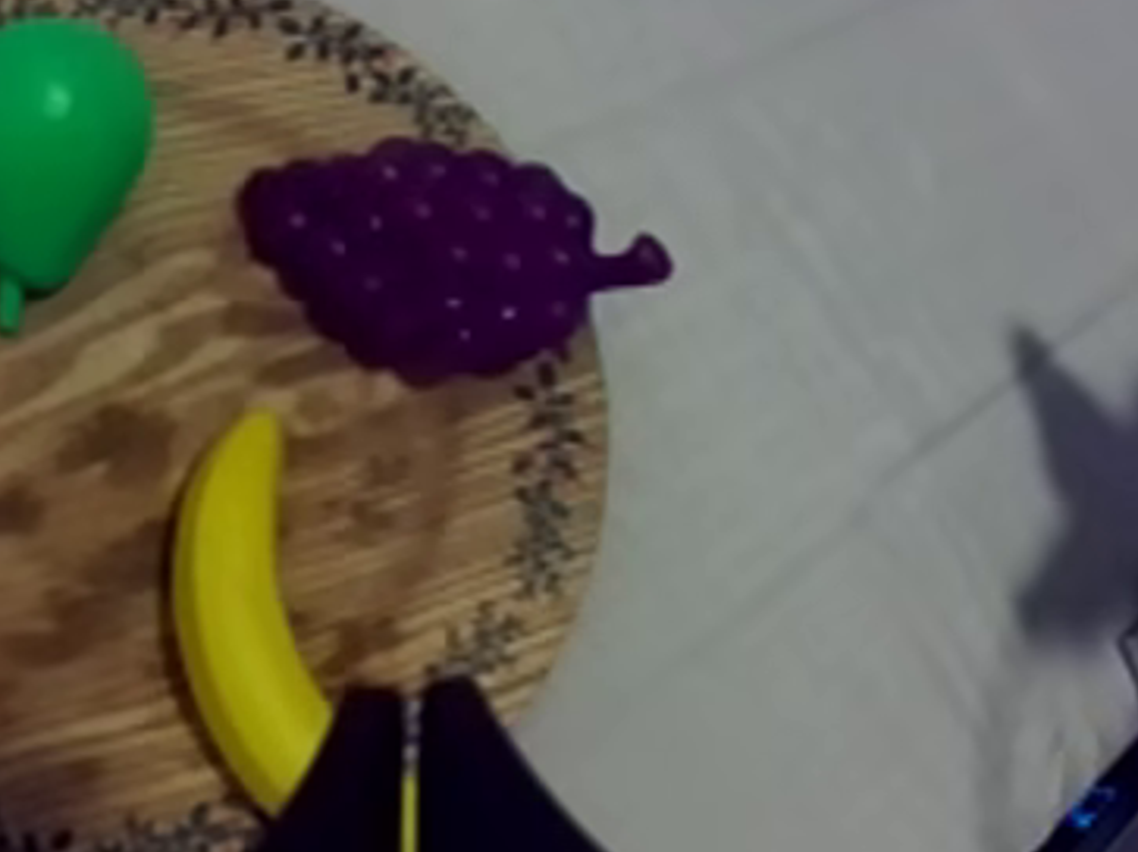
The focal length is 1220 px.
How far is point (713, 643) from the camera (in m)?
0.423
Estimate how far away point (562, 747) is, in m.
0.403
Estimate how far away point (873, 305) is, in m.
0.472
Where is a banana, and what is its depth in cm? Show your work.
Pixel: (236, 606)
Opposite edges: (174, 628), (286, 608)
Size in the image = sqrt((286 - 174)**2 + (628 - 608)**2) = 114 px
Real size ~ 3.4 cm
Distance from the camera = focal length * real size / size in the image = 1220 * 3.4 / 114 = 36.4 cm
